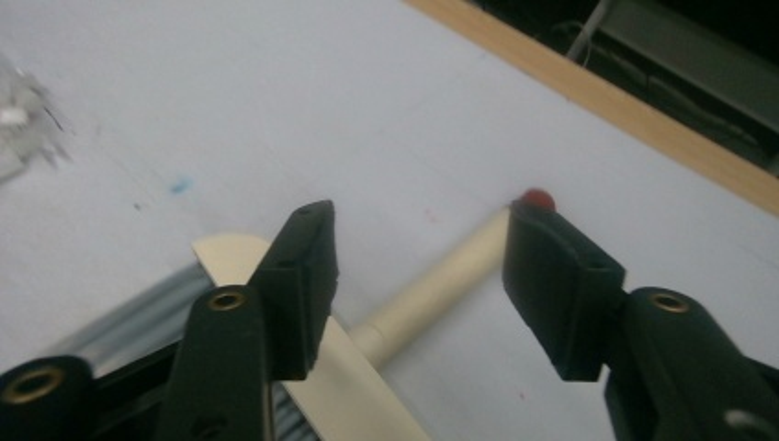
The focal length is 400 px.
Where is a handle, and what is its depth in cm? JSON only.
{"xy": [441, 283], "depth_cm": 21.2}
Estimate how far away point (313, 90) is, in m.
0.279
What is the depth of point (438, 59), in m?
0.328
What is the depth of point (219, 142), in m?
0.237
